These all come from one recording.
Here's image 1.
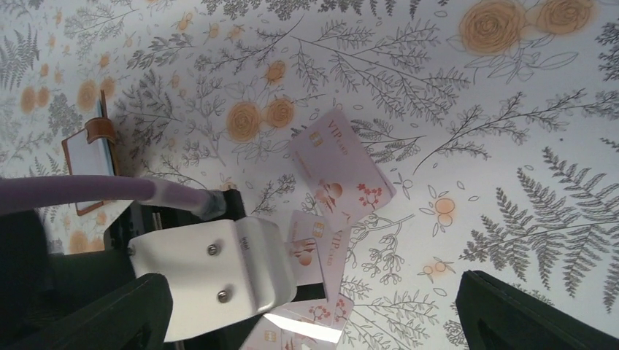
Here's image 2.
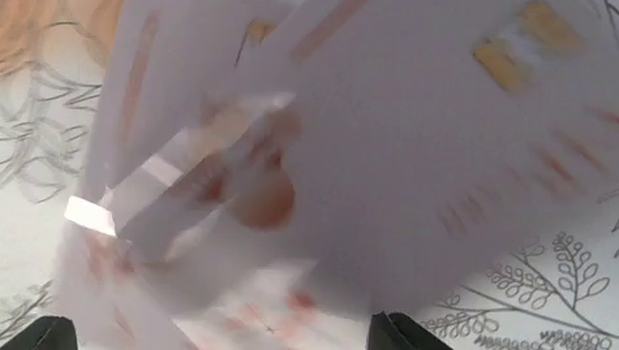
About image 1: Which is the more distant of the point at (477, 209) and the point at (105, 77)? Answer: My answer is the point at (105, 77).
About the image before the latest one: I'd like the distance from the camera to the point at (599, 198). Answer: Roughly 18.8 cm.
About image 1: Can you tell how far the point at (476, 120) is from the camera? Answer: Close to 21.8 cm.
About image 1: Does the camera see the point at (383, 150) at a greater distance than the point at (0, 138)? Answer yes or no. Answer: No.
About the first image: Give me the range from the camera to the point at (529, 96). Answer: 20.6 cm.
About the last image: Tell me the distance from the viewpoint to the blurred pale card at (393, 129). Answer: 10.8 cm from the camera.
